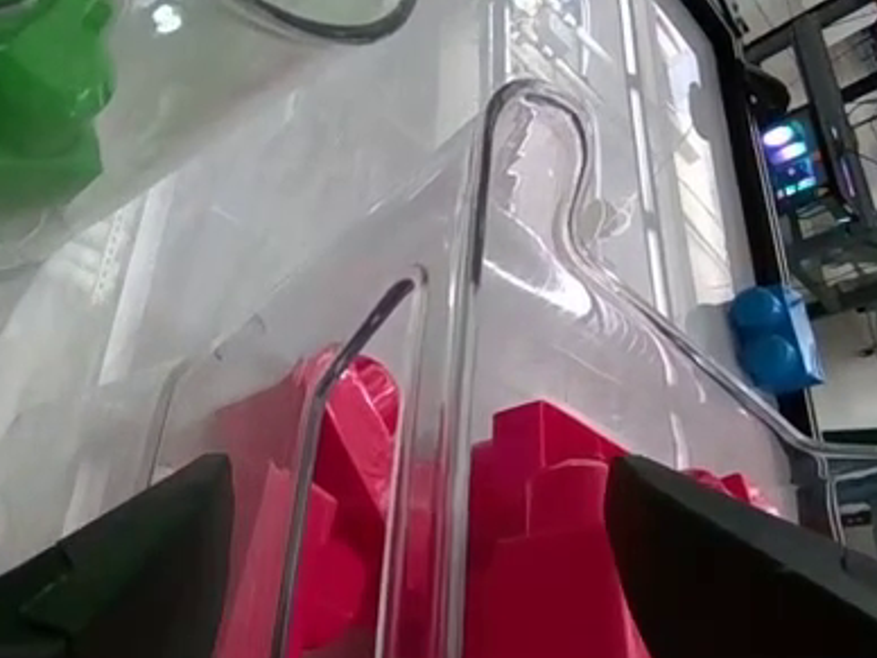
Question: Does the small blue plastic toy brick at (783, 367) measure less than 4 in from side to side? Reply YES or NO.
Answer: YES

